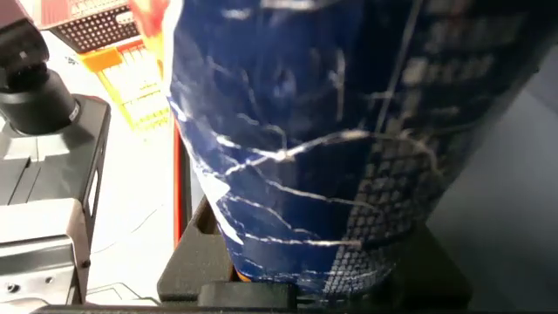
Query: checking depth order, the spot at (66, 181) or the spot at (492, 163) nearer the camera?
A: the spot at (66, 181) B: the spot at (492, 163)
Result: B
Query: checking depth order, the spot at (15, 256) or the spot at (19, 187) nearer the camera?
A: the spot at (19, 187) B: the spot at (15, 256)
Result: B
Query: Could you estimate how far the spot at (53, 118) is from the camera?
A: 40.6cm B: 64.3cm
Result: A
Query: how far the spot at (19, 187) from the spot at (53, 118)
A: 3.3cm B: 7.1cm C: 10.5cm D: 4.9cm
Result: C
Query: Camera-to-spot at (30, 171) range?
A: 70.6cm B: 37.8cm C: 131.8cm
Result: B
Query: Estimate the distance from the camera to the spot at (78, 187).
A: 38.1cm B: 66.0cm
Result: A
